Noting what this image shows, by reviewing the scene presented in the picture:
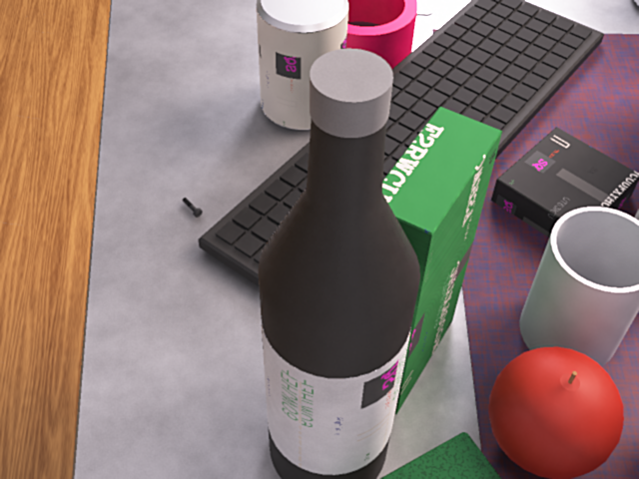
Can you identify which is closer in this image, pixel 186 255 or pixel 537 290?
pixel 537 290

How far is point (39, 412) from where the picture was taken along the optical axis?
1.253 m

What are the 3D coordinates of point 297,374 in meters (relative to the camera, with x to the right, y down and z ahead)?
(-0.011, 0.065, 0.391)

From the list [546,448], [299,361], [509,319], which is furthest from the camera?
[509,319]

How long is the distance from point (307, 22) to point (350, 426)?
337 millimetres

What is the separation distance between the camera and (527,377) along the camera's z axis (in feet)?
1.569

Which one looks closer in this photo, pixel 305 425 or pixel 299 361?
pixel 299 361

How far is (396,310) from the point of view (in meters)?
0.361

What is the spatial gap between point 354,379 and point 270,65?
0.353m

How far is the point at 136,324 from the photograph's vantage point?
57.9cm

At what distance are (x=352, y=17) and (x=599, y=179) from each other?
30.6 centimetres

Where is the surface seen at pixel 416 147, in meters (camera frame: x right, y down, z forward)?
(0.052, -0.049, 0.431)

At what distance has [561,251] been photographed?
0.557m

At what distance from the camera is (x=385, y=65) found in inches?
11.62

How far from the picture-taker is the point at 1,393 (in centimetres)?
127.2

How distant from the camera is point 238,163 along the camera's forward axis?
684 millimetres

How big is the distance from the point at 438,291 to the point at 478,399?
0.350ft
